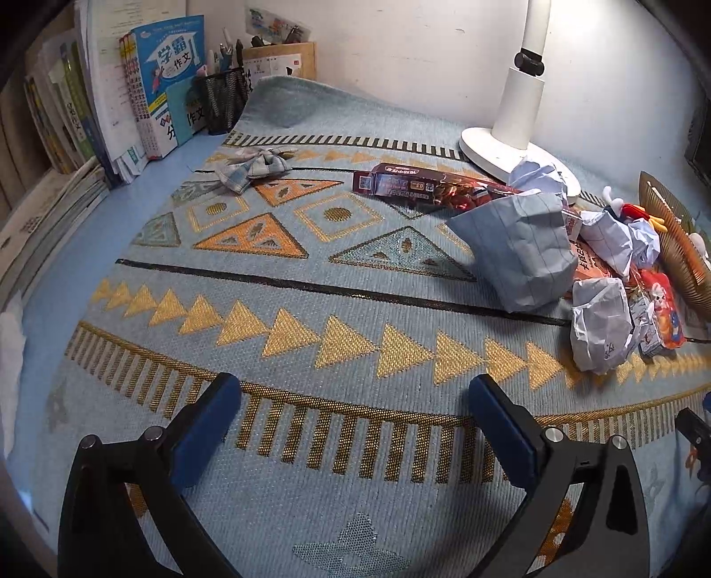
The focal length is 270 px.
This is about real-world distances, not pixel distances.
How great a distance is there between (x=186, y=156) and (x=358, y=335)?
0.331 m

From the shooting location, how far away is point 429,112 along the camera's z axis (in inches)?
12.41

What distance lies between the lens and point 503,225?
113mm

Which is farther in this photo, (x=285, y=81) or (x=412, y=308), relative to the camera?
(x=285, y=81)

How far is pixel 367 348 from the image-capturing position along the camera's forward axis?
0.125 metres

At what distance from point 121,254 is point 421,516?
26.8cm

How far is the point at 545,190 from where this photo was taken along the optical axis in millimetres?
164

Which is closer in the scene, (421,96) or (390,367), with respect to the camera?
(390,367)

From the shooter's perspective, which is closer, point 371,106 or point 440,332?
point 440,332

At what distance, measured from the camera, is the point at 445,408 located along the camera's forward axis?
0.354 feet

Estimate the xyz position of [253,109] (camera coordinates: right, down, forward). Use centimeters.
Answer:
(-12.2, -23.2, 26.4)

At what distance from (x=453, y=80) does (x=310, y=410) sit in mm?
411

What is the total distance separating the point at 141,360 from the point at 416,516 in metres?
0.157

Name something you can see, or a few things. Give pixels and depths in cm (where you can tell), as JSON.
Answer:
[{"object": "blue-grey crumpled paper", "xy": [524, 249], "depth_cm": 10.9}, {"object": "dark long box", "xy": [422, 186], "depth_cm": 17.6}, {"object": "fabric bow", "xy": [257, 166], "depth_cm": 20.1}, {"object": "white paper ball", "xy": [600, 328]}, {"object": "mesh pen holder", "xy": [221, 102]}]

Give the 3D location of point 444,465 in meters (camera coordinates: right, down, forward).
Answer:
(0.038, 0.070, 0.093)

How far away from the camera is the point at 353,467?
94 mm

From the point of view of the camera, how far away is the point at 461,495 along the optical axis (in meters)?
0.084

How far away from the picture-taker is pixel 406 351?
0.124 m
